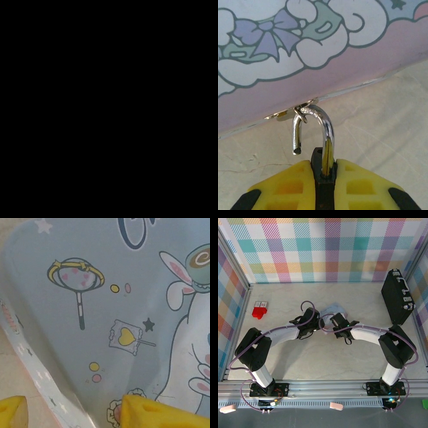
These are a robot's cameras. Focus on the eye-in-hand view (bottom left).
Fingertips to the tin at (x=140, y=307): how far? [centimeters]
Approx. 4.9 centimeters.
